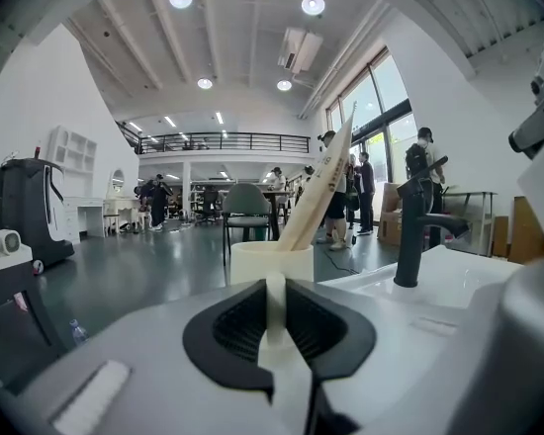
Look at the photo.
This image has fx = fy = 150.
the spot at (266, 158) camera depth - 600 centimeters
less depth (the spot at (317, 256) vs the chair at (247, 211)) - the chair at (247, 211)
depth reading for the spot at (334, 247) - 197 centimeters
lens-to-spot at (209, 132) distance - 569 centimeters
